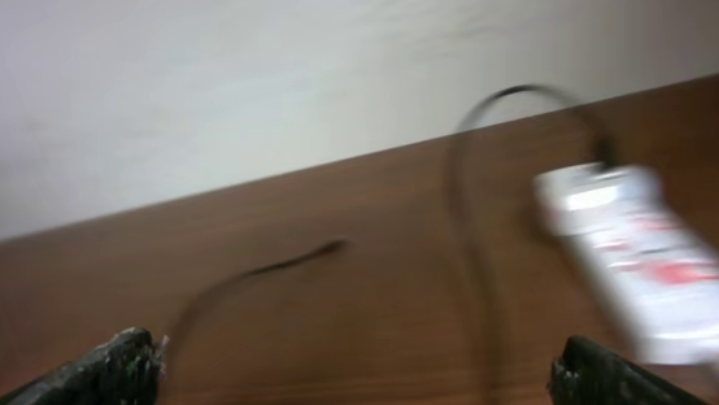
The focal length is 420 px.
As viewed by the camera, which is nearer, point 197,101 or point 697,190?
point 697,190

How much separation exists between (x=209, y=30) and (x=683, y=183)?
56.1cm

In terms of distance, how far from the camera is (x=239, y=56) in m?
0.565

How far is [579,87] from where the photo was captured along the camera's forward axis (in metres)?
0.564

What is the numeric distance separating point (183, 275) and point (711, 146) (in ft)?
1.884

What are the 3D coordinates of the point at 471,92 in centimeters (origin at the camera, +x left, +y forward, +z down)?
(-15.4, 57.5, -15.1)

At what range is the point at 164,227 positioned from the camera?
23.85 inches

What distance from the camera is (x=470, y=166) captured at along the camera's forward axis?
0.515 metres

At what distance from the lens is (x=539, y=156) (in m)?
0.491

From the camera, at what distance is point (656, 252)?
0.285 m

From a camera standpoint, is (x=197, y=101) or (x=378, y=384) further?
(x=197, y=101)

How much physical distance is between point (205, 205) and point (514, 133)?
0.454 meters

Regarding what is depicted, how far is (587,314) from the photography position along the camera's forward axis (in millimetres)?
290

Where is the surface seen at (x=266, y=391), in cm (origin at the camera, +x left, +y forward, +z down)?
(6.8, 30.9, 13.8)

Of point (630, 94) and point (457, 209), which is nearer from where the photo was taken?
point (457, 209)

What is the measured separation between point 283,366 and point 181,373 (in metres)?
0.094

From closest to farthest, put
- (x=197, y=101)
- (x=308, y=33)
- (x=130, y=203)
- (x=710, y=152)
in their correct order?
(x=710, y=152) → (x=308, y=33) → (x=197, y=101) → (x=130, y=203)

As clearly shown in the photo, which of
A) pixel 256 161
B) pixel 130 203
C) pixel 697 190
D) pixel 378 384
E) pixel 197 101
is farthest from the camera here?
pixel 130 203

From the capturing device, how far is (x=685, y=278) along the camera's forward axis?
0.861 ft

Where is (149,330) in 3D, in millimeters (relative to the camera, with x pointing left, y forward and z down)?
(204, 410, 125)

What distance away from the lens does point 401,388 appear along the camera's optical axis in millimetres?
281

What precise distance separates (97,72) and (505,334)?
61.5cm

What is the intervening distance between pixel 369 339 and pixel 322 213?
0.717ft
